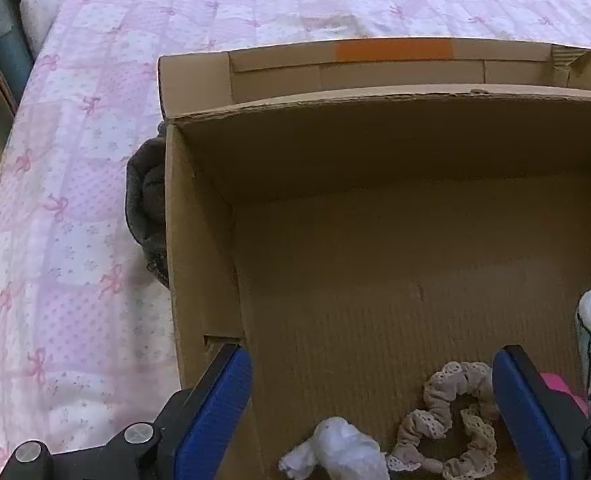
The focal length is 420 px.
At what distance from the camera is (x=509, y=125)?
169 millimetres

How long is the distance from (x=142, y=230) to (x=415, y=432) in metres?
0.212

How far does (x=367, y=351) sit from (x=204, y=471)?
15.7 centimetres

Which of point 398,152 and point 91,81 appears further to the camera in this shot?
point 91,81

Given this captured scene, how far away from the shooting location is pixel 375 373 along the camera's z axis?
22.1 centimetres

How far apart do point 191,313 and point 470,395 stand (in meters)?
0.161

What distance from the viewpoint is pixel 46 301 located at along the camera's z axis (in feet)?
0.856

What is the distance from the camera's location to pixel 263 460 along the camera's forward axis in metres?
0.209

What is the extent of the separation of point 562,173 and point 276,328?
21.3 cm

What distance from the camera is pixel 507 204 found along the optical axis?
23.8 centimetres

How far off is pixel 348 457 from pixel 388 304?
9.0 centimetres

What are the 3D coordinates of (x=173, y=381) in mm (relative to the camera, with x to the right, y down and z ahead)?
(-79, 87, 243)

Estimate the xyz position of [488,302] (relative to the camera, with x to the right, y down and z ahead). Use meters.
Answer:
(0.114, 0.038, 0.226)

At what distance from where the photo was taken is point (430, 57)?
0.994ft

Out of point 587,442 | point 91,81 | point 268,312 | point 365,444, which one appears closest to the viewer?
point 587,442

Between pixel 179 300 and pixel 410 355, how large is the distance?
14.0cm

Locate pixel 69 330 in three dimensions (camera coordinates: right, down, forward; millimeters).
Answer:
(-160, 61, 256)

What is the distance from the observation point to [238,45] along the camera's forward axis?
1.555ft

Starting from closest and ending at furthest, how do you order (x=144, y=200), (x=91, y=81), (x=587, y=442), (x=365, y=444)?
(x=587, y=442), (x=365, y=444), (x=144, y=200), (x=91, y=81)

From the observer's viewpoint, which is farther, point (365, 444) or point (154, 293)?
point (154, 293)

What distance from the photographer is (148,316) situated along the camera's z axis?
270 mm

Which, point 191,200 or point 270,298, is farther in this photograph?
point 270,298

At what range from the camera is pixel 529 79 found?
301mm
